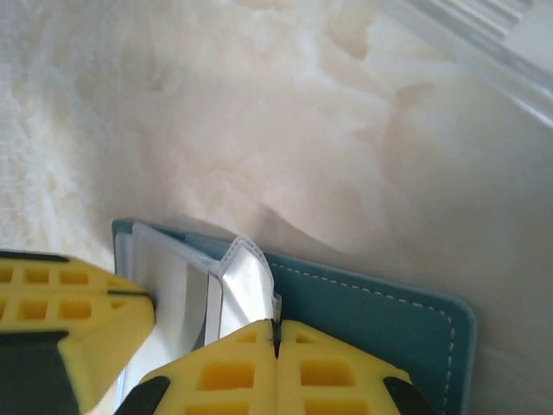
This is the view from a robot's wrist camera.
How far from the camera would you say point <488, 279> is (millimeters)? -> Estimated at 69 millimeters.
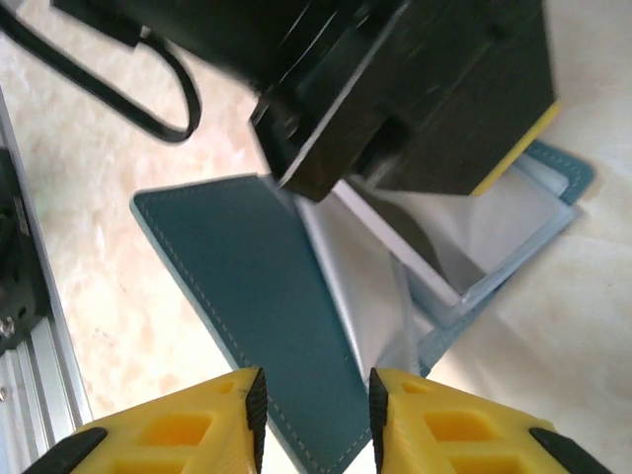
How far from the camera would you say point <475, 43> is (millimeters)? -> Estimated at 66 millimeters.
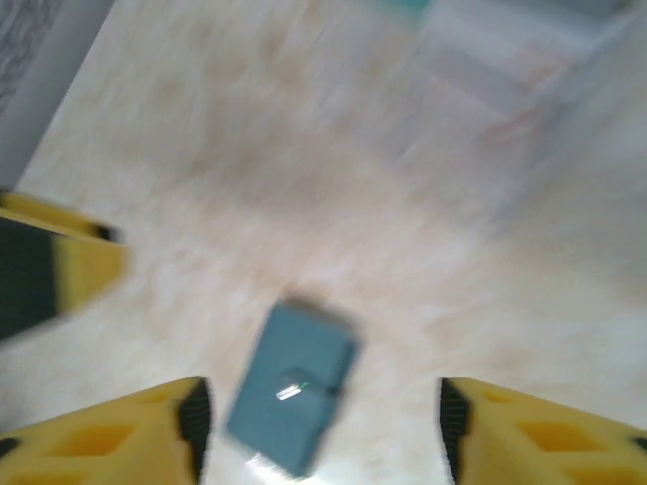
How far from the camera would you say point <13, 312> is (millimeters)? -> Estimated at 154 millimeters.
